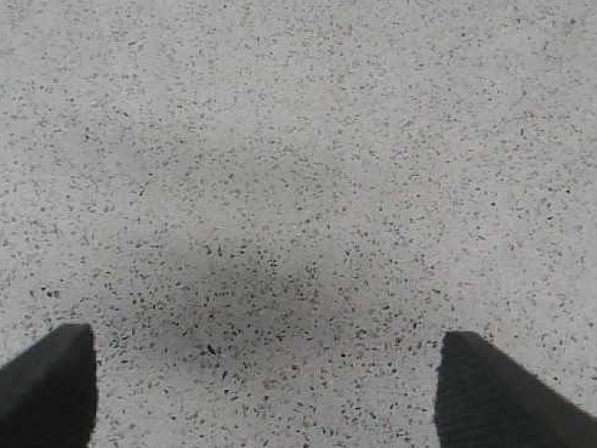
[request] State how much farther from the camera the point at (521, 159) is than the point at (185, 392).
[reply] 5.9 cm
